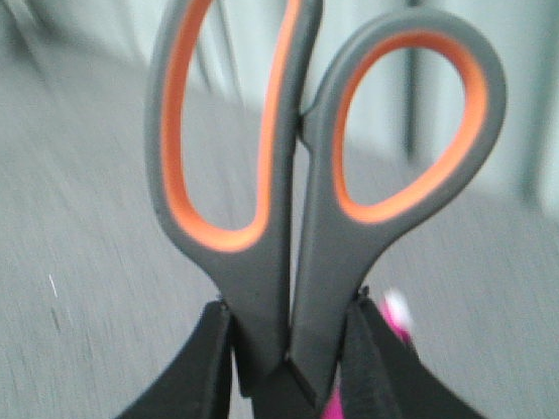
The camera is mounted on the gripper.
Measured in 3D, the distance from the surface at (358, 365) to the surface at (511, 138) is four hundred eighty-six millimetres.
The distance from the surface at (217, 279) to the surface at (360, 128) is five hundred forty-five millimetres.
Measured from the camera, the surface at (511, 138) is five hundred nine millimetres away.
From the look of it, the surface at (42, 311) is four hundred fifty-six millimetres from the camera.
The surface at (360, 128) sits deeper in the scene than the surface at (217, 279), by five hundred nineteen millimetres.
Between the surface at (372, 377) and the surface at (475, 408), the object deeper in the scene is the surface at (475, 408).
From the viewpoint of this photo, the surface at (358, 365) is ninety millimetres away.
